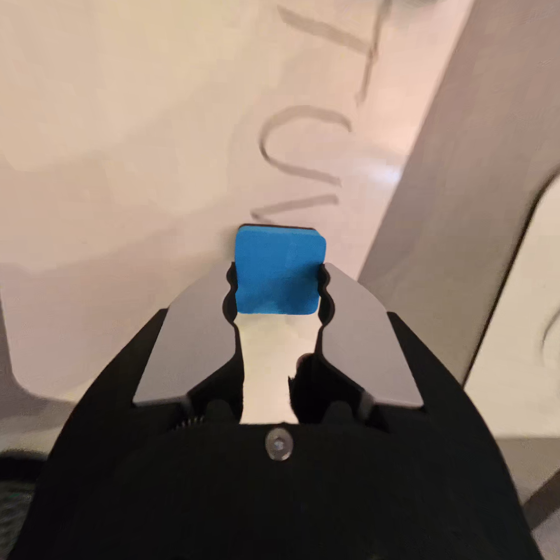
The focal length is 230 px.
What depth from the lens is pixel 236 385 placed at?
0.08 metres

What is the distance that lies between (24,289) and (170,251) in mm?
103

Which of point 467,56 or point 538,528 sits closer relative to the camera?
point 467,56

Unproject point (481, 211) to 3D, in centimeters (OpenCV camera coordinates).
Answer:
(12.6, -4.3, 14.7)

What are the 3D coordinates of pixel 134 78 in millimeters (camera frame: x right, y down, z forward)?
(-72, -100, 117)

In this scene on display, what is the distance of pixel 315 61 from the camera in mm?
117

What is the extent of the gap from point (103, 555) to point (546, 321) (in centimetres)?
26.3

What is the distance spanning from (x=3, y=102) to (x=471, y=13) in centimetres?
23.4

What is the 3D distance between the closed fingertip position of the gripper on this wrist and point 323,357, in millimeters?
79

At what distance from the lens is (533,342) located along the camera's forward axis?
0.18 meters

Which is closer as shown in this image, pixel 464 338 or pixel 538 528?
pixel 464 338

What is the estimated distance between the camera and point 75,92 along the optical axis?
11.8 cm

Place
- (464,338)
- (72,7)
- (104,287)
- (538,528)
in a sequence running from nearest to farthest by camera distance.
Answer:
(72,7) → (104,287) → (464,338) → (538,528)

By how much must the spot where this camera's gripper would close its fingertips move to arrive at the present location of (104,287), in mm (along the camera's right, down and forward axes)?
(-117, 13, 13)

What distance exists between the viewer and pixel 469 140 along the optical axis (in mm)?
132

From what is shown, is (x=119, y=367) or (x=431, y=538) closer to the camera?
(x=431, y=538)

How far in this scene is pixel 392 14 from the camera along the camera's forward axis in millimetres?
111

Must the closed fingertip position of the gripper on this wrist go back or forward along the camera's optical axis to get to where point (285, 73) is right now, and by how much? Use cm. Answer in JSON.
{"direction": "back", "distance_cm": 2.6}

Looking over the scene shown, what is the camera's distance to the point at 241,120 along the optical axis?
12.5 cm

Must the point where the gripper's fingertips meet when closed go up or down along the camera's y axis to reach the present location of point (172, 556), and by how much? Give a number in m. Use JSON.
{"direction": "down", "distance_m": 0.051}

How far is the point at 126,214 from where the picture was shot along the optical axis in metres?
0.14

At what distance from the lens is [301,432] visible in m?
0.05

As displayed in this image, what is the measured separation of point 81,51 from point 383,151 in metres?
0.16

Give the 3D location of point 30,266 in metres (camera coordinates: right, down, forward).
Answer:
(-0.160, -0.009, 0.151)

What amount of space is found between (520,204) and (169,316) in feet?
0.68

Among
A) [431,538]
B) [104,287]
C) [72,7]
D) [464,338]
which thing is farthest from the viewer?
[464,338]

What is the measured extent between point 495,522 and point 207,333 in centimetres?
7.9
